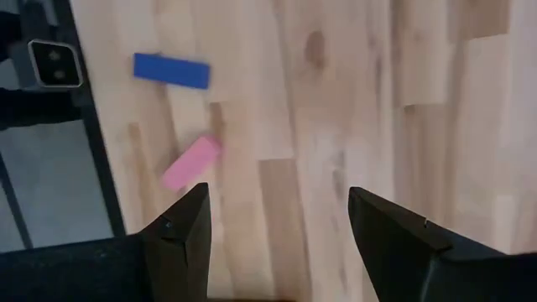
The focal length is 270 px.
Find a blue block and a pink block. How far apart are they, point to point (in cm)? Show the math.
Blue block: pixel (159, 68), depth ≈ 26.6 cm
Pink block: pixel (200, 155), depth ≈ 28.0 cm
Gap across the image ≈ 9.3 cm
Depth gap = 28.0 − 26.6 = 1.4 cm
Straight-line distance = √(gap across the image² + depth gap²) = √(9.3² + 1.4²) = 9.4 cm
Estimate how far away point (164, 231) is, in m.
0.070
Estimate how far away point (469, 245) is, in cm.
6.2
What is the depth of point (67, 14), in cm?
28.7
